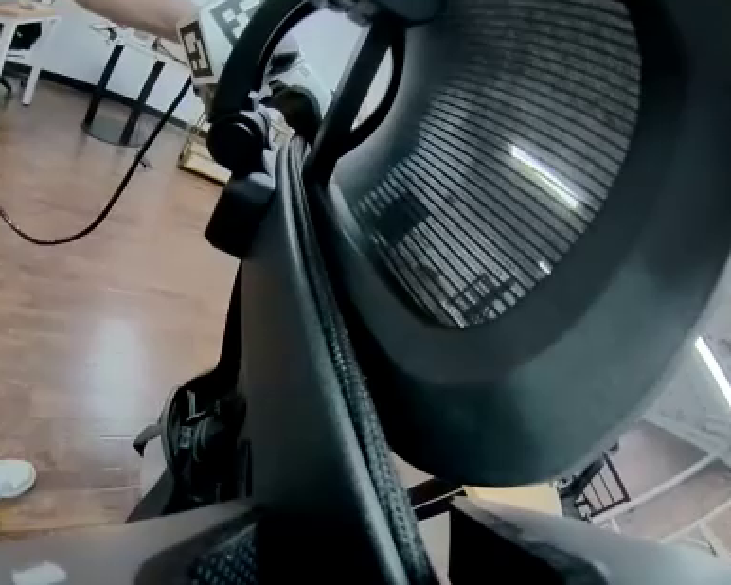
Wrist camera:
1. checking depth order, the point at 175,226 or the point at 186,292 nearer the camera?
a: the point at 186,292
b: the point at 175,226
a
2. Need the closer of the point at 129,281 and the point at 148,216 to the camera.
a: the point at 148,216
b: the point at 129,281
b
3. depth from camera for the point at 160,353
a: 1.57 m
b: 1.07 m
b
